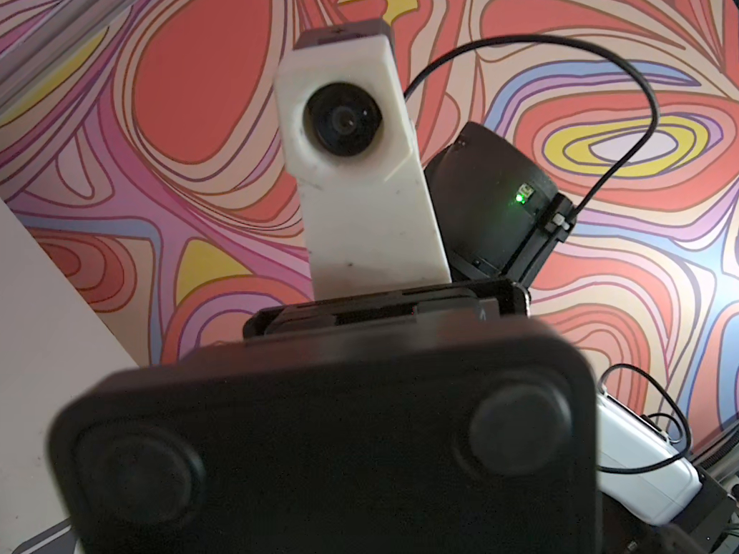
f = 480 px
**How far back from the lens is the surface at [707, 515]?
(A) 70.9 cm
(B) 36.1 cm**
B

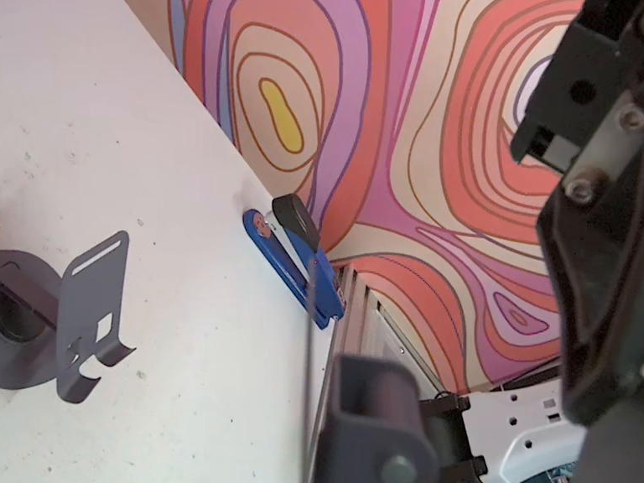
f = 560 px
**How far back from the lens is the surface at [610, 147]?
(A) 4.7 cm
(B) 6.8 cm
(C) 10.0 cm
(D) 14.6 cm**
D

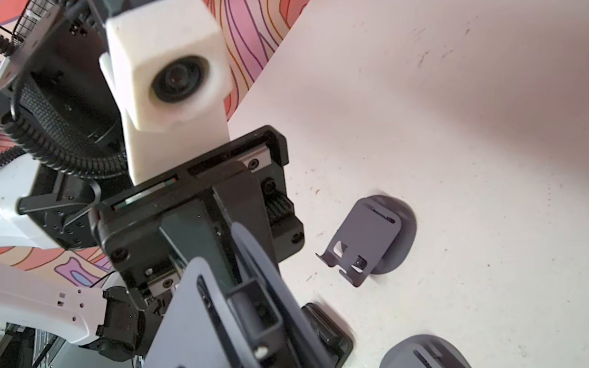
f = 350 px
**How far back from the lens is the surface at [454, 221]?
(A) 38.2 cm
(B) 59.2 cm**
A

